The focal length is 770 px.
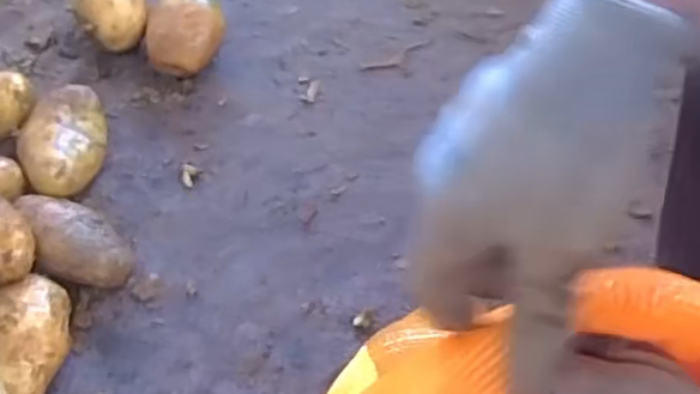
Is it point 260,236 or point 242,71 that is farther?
point 242,71

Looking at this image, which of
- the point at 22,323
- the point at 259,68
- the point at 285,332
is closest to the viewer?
the point at 22,323

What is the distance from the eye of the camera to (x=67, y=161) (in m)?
0.618

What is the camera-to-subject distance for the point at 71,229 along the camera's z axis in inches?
23.01

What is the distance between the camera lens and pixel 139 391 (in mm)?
556

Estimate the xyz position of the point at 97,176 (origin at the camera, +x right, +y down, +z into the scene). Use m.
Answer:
(-0.218, -0.017, 0.661)

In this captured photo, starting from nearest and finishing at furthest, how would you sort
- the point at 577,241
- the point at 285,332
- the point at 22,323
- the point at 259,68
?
1. the point at 577,241
2. the point at 22,323
3. the point at 285,332
4. the point at 259,68

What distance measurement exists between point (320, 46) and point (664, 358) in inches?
19.62

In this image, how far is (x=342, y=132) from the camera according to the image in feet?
2.322

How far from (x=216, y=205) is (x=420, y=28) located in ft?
0.926

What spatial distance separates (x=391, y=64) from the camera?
0.755 m

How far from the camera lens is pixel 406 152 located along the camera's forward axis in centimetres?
69.6

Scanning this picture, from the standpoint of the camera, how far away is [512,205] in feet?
0.909

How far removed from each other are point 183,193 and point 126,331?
0.139m

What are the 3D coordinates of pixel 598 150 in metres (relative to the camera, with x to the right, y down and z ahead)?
(0.086, -0.016, 0.268)

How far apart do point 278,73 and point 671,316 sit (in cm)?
48.9

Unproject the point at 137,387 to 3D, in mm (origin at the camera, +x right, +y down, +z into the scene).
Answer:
(-158, 141, 557)

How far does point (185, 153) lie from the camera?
0.684 meters

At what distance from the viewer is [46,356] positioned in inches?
20.97

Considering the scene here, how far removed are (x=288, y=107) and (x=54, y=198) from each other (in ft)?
0.739

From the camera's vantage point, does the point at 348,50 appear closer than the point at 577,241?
No

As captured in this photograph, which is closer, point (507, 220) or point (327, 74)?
point (507, 220)

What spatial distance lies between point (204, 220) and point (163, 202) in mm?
39
